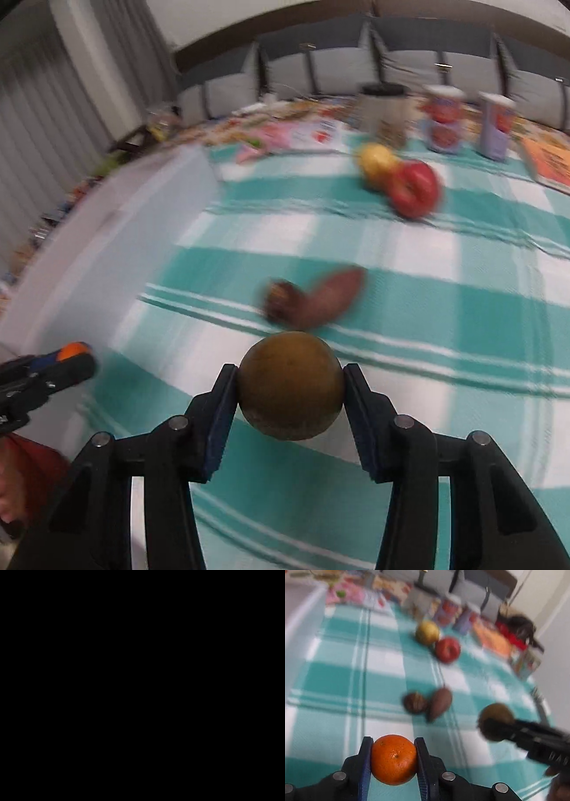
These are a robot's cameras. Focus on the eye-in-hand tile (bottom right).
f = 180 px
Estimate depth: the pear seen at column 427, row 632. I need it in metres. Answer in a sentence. Looking through the camera, the pear seen at column 427, row 632 is about 0.427 metres away.
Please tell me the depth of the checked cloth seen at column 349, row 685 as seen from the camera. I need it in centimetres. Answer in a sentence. The camera sees the checked cloth seen at column 349, row 685 at a depth of 27.3 centimetres.
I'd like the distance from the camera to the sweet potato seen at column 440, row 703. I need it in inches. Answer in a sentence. Relative to the camera, the sweet potato seen at column 440, row 703 sits at a depth of 12.0 inches.
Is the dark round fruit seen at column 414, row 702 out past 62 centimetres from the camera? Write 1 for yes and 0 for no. 0
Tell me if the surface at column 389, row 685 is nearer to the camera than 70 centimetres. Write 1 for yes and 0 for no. 1
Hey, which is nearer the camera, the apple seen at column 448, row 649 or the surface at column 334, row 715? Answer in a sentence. Of the apple seen at column 448, row 649 and the surface at column 334, row 715, the shallower in depth is the surface at column 334, row 715.
